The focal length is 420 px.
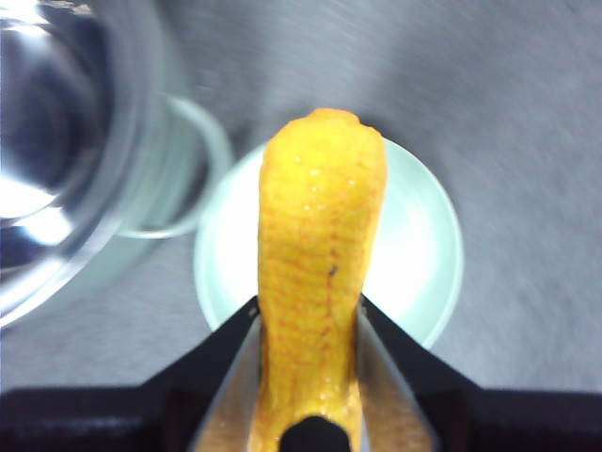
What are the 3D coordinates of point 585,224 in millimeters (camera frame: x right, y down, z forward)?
(241, 0, 370)

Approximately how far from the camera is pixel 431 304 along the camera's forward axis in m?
0.339

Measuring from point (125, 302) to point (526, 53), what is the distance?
38.1cm

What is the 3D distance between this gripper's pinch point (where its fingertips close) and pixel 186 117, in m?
0.127

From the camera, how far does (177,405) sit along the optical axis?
0.061m

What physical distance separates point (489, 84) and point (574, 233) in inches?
5.84

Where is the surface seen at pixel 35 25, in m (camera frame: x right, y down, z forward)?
(-0.164, -0.119, 0.254)

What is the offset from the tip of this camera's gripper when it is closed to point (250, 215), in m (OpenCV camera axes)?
(-0.045, -0.033, 0.193)

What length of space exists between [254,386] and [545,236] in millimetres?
337

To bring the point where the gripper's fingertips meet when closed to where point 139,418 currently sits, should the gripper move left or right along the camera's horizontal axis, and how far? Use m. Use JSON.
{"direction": "left", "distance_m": 0.021}

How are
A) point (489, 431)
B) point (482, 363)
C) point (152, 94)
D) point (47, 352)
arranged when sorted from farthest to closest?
point (482, 363), point (47, 352), point (152, 94), point (489, 431)

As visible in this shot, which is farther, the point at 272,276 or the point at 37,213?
the point at 37,213

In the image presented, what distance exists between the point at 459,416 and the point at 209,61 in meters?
0.318

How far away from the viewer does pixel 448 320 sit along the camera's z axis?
359 mm

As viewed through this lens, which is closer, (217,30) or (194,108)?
(194,108)

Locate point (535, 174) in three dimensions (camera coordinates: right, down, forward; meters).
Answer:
(0.192, -0.042, 0.361)

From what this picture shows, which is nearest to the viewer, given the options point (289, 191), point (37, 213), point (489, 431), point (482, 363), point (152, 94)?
point (489, 431)

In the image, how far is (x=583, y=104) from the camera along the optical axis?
0.364 metres

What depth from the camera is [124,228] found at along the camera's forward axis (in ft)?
0.677

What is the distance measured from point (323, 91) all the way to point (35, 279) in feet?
0.773

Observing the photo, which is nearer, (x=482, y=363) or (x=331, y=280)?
(x=331, y=280)

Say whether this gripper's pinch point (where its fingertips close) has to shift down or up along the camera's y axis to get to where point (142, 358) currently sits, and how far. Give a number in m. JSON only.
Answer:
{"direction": "down", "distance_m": 0.078}

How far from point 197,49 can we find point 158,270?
17.1cm

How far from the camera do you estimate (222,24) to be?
32.3 centimetres

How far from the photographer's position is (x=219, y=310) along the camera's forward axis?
1.039 ft

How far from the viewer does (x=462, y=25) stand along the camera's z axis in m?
0.347

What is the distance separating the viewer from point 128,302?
326 mm
